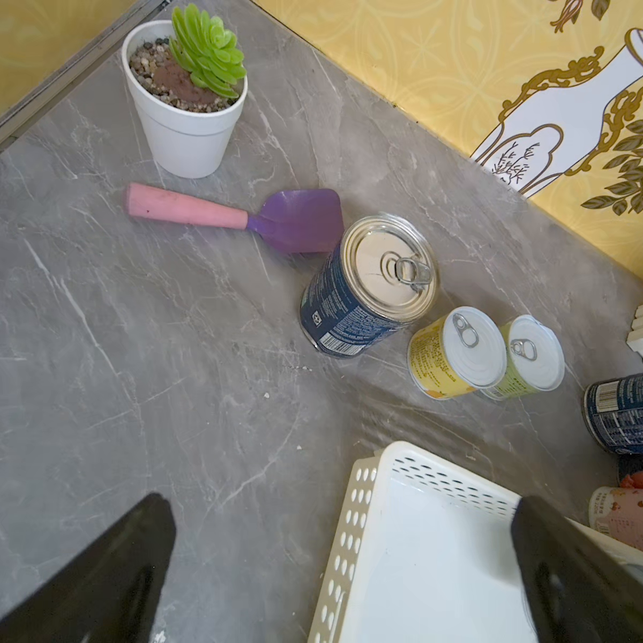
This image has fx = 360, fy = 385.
gripper move toward the potted succulent at pixel (182, 54) = 11.4 cm to the left, 12.7 cm up, 25.5 cm forward
range to the pink handle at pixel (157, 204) from gripper tips = 28.8 cm
left or right from the jaws to the pink-handled purple scoop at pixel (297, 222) = left
the pink-handled purple scoop forward distance from tips along the tool axis = 30.7 cm
